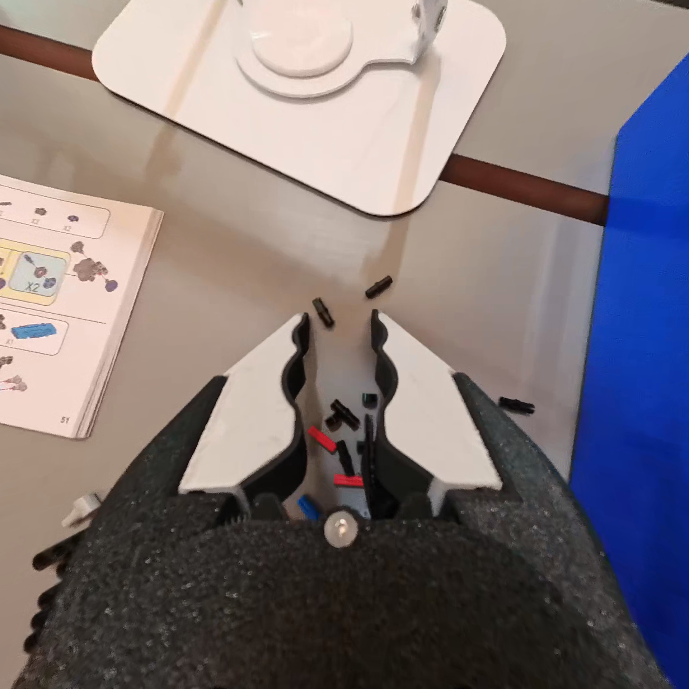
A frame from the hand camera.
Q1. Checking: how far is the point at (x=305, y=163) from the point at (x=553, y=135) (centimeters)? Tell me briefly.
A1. Estimated: 15.3 cm.

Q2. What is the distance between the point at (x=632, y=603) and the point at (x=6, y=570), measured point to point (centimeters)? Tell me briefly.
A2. My estimate is 25.5 cm.

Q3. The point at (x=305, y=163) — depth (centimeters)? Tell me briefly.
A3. The point at (x=305, y=163) sits about 16.9 cm away.

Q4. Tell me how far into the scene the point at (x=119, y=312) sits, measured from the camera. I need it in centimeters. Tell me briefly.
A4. About 15.3 cm.

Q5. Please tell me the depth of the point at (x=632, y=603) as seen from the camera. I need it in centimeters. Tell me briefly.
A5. The camera is 9.9 cm from the point at (x=632, y=603).

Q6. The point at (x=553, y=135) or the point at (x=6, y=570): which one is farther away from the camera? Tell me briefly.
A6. That would be the point at (x=553, y=135).

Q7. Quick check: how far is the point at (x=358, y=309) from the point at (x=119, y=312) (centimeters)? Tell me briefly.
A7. Straight line: 12.7 cm.

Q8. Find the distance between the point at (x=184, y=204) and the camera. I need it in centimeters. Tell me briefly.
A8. Approximately 16.6 cm.

